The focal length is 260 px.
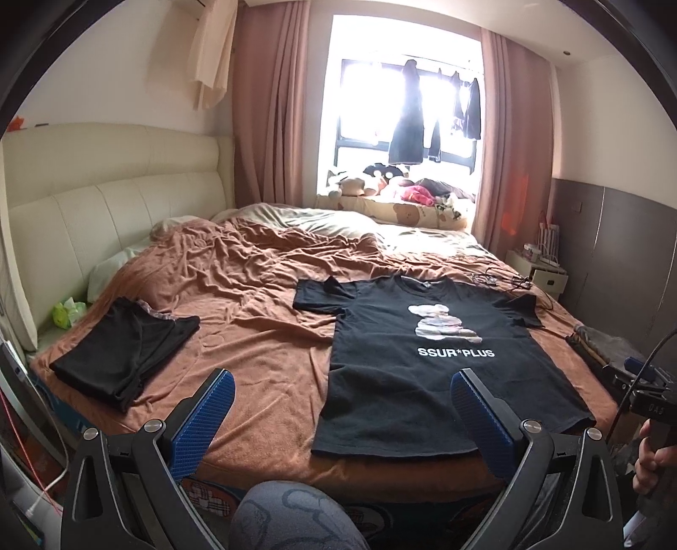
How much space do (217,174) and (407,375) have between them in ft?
5.56

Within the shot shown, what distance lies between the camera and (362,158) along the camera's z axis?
219.9 cm

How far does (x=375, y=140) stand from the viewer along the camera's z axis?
80.51 inches

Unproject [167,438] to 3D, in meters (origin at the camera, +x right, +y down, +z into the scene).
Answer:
(-0.057, 0.048, 0.062)

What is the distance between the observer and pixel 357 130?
2.02m

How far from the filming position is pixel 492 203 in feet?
5.12

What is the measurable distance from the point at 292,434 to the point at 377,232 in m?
1.34

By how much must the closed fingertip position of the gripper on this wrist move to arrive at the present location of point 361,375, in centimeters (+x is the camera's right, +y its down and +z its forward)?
(3.8, 10.7, 30.5)

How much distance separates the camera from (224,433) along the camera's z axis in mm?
308

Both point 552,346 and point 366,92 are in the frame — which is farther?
point 366,92

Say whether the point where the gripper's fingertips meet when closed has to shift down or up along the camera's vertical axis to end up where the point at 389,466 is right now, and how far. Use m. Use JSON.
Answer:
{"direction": "down", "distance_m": 0.197}

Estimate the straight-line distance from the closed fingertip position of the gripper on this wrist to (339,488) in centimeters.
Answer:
25.9

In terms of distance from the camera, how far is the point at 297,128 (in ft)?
4.58

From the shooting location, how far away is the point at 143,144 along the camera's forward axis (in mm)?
780

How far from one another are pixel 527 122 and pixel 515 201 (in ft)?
2.29

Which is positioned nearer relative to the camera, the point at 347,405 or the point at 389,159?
the point at 347,405

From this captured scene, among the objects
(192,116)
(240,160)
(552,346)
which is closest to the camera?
(552,346)

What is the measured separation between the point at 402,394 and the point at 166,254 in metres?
0.78

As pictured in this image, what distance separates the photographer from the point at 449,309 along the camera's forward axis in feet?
2.47

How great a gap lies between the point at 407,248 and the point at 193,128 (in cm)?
146.6

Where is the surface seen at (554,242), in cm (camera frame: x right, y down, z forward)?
(167.6, -40.1, 148.0)

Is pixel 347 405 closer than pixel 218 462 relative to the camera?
No

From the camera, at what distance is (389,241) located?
53.68 inches

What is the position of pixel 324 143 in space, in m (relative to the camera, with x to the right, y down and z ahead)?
(-0.108, -1.057, 1.607)

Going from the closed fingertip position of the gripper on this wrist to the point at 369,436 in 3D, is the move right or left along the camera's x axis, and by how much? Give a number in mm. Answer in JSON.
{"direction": "right", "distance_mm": 42}

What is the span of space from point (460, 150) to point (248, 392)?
8.905ft

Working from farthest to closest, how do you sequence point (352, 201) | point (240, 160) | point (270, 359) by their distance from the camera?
point (352, 201)
point (240, 160)
point (270, 359)
